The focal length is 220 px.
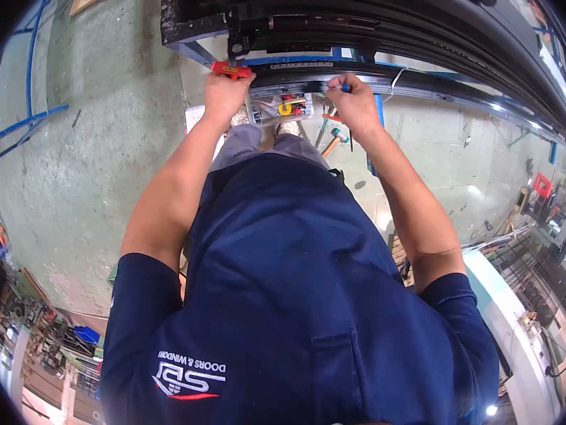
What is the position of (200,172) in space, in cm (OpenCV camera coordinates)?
(-12.7, -6.2, 31.3)

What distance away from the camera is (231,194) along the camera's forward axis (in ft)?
0.934

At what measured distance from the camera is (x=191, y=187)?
0.299 m

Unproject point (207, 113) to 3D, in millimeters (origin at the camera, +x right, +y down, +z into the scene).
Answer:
(-123, -159, 311)

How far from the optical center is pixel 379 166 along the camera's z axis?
0.323 m

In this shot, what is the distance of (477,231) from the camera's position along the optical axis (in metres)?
2.041

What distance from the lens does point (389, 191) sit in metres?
0.328

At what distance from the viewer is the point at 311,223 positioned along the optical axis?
0.221 m

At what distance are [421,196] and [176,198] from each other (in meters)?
0.363

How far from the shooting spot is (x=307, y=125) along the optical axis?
1.222m

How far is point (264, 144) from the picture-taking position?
121.4cm

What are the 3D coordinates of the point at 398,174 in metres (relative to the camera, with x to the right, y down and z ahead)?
(0.179, -0.059, 0.299)

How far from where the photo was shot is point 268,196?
0.243 metres
